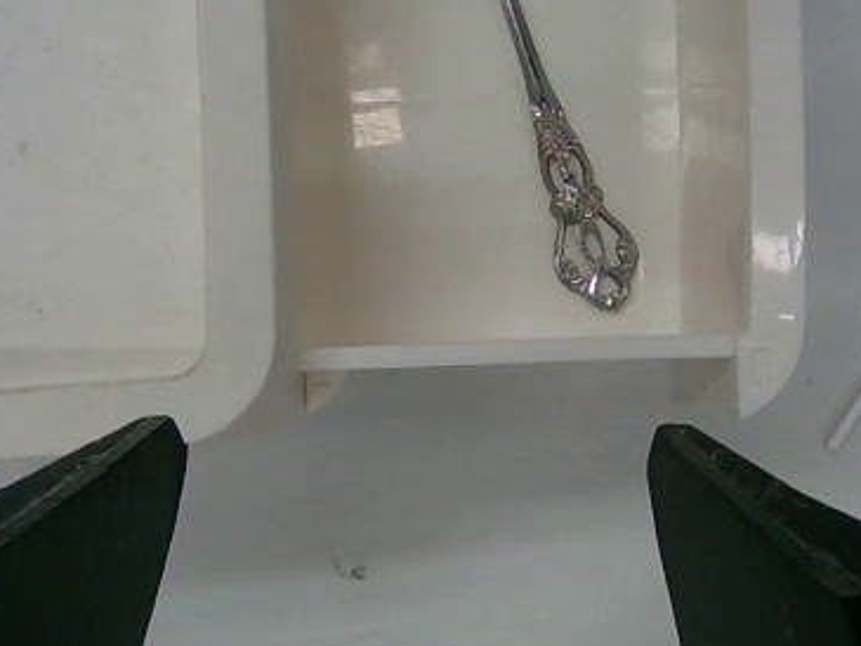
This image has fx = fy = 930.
**Question:** How far must I push the gripper forward so the fingertips line up with the silver fork at (517, 38)?
1. 4.7 cm 2. 31.7 cm 3. 16.7 cm 4. 8.8 cm
**Answer:** 3.

**Question:** Is my end effector aligned on the silver fork at (517, 38) inside 2.2 cm?
1. Yes 2. No
**Answer:** 2.

